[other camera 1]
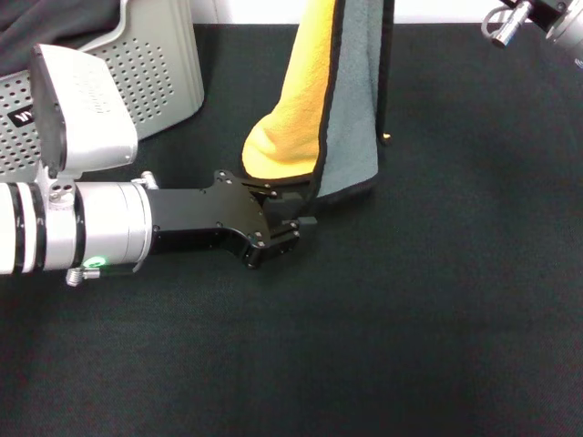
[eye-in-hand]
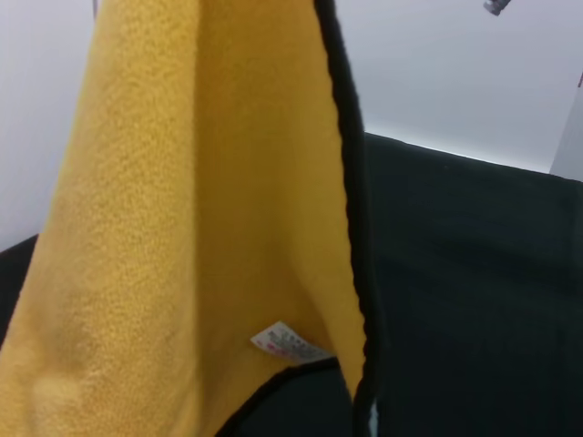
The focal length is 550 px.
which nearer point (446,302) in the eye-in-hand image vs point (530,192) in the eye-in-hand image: point (446,302) in the eye-in-hand image
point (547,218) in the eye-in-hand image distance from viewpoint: 61.9 centimetres
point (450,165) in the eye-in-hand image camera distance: 74.1 centimetres
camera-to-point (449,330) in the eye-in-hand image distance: 42.6 centimetres
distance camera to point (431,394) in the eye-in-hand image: 36.9 centimetres
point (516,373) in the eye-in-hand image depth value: 39.2 centimetres
